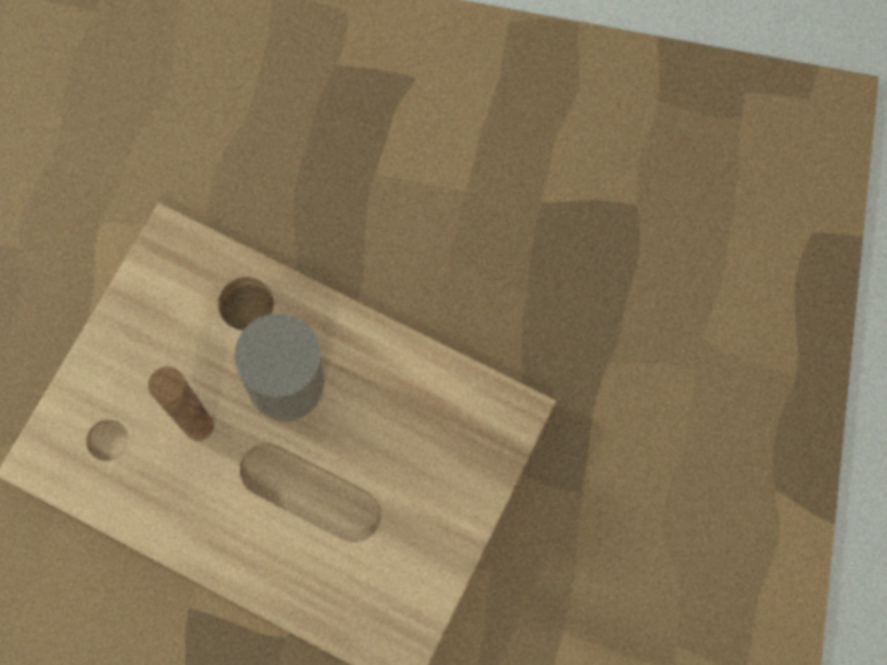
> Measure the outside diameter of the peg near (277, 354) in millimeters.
27 mm
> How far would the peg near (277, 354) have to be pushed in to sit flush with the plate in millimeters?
41 mm
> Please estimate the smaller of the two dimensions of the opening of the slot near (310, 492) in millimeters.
18 mm
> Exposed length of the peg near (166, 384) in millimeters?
66 mm
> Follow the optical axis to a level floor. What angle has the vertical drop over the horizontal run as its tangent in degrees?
74°
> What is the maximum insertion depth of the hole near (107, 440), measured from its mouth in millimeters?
5 mm
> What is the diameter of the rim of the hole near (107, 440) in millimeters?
14 mm
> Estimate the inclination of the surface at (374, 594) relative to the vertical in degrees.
90°
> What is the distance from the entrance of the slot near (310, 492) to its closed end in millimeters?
8 mm
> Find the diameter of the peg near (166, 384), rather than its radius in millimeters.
11 mm
